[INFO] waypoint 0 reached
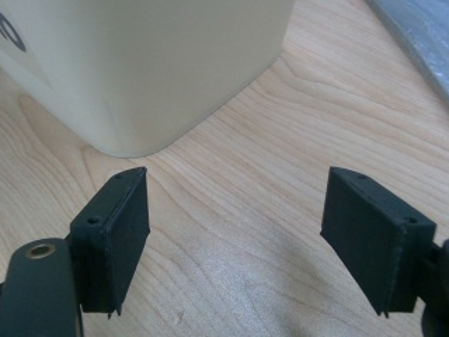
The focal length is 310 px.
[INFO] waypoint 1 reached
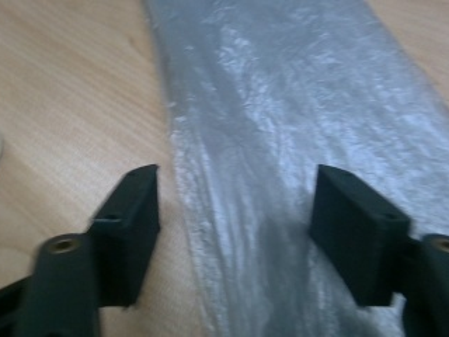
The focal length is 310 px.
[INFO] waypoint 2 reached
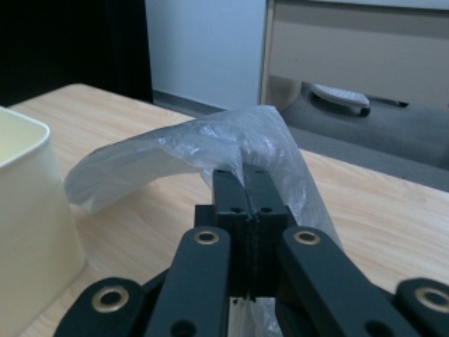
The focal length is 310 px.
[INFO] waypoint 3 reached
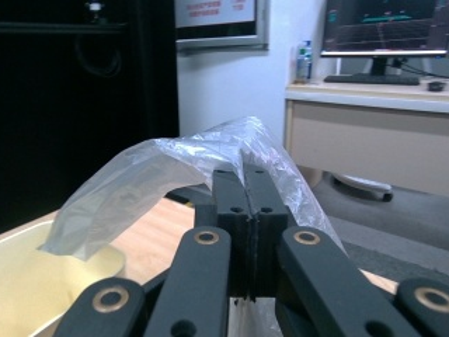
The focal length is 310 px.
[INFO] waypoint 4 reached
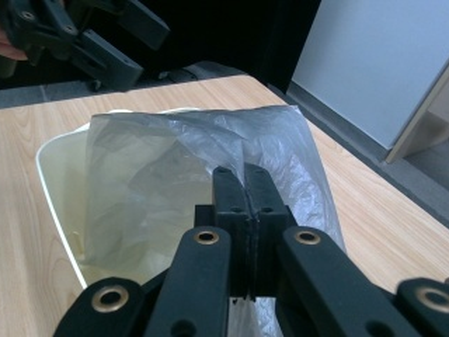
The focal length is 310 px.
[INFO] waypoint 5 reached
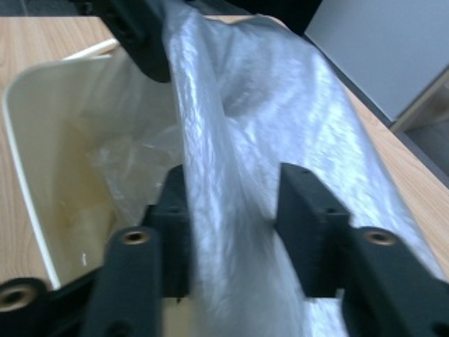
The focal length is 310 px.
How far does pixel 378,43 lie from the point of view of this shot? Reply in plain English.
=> The depth is 1429 mm.
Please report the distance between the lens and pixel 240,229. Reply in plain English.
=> The depth is 86 mm.
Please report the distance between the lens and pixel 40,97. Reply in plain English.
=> Roughly 150 mm.
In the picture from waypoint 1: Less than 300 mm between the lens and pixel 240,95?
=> yes
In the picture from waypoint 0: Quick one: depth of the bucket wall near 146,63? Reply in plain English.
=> Close to 90 mm.
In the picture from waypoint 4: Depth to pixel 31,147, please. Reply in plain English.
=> Approximately 419 mm.
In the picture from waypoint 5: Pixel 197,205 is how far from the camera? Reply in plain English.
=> About 80 mm.
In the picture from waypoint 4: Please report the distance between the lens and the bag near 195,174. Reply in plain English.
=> 132 mm from the camera.
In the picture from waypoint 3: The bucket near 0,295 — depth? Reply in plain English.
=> I'd estimate 335 mm.
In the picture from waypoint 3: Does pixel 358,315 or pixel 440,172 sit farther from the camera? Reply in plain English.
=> pixel 440,172
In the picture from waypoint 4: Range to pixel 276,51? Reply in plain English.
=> Roughly 1577 mm from the viewpoint.
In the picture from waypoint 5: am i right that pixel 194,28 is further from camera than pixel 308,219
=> yes
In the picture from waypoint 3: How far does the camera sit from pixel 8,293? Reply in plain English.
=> I'd say 341 mm.
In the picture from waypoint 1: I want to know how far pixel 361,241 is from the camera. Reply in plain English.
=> 72 mm, roughly.
